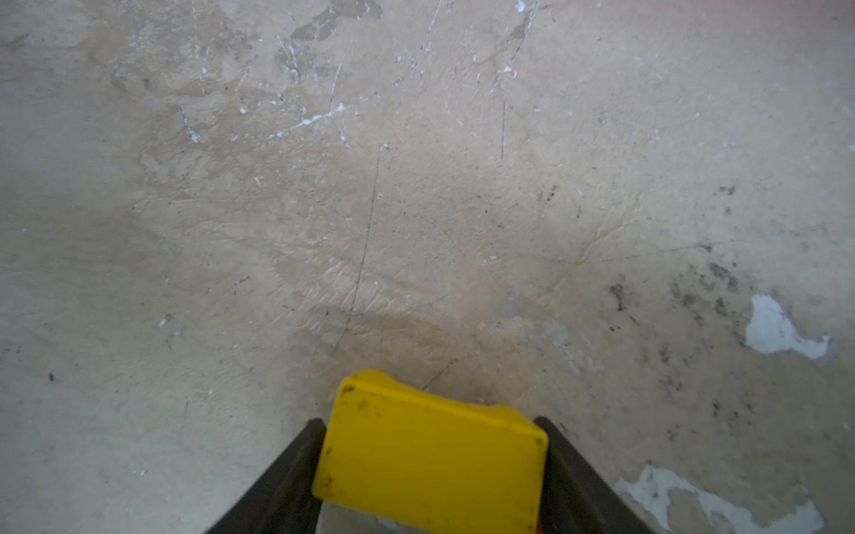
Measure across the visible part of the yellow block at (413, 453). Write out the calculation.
Real size ≈ 5.7 cm
Opposite edges: (328, 430), (541, 488)
Apparent size = √((541 − 328)² + (488 − 430)²) = 221 px
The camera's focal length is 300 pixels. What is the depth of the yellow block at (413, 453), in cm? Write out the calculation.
Depth = focal length × real size / apparent size = 300 × 5.7 / 221 = 7.7 cm
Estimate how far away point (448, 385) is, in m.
0.110
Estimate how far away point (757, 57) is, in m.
0.138
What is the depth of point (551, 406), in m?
0.108
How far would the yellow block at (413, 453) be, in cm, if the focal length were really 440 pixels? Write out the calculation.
Depth = focal length × real size / apparent size = 440 × 5.7 / 221 = 11.3 cm
